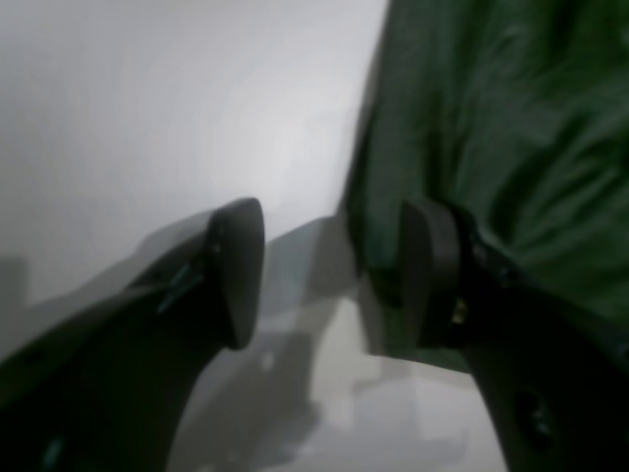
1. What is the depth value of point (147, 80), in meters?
0.113
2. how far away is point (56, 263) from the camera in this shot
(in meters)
0.109
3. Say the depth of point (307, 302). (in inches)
5.3
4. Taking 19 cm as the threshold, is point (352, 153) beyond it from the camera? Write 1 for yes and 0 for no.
0
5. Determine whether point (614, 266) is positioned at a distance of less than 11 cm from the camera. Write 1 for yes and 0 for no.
0
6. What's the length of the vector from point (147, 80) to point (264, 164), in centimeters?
4.3
